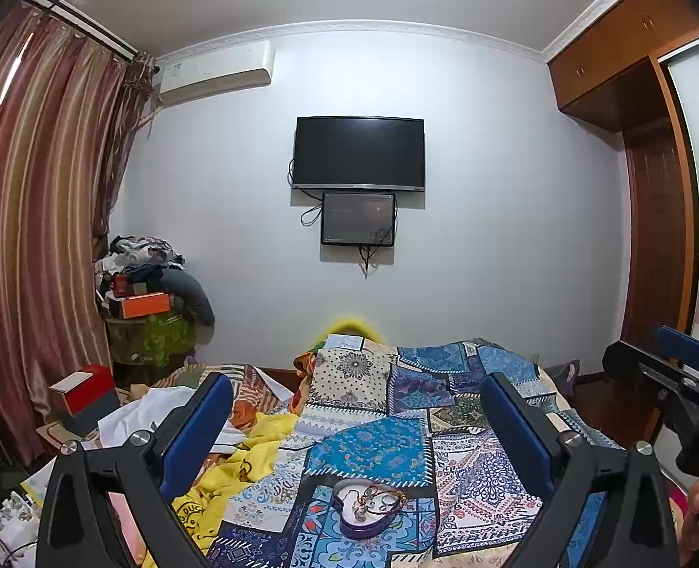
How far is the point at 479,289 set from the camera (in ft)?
5.433

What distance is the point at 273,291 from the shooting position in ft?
5.621

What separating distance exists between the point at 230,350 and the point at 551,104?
280.2cm

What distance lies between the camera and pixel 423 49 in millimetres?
1479

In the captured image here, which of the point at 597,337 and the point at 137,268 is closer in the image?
the point at 137,268

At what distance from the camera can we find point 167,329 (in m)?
1.411

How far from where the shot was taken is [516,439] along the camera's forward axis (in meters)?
0.096

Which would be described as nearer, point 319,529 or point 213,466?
point 319,529

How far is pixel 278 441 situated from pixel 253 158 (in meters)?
1.577

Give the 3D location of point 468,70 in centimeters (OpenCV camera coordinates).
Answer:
(77.3, -142.5, 148.3)

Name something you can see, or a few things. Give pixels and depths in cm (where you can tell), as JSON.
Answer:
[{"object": "purple heart-shaped jewelry box", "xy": [366, 510], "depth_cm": 32.1}, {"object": "patchwork bedspread", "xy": [477, 482], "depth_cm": 34.2}, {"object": "wardrobe", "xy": [656, 220]}]

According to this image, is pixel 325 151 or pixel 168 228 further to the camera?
pixel 168 228

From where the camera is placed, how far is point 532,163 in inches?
60.64

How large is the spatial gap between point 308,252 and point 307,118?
2.570ft

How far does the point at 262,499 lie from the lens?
37.6cm

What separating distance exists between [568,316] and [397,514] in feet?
6.404

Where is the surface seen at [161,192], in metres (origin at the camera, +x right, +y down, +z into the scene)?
(-1.278, -0.624, 1.664)

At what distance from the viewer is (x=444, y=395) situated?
788mm
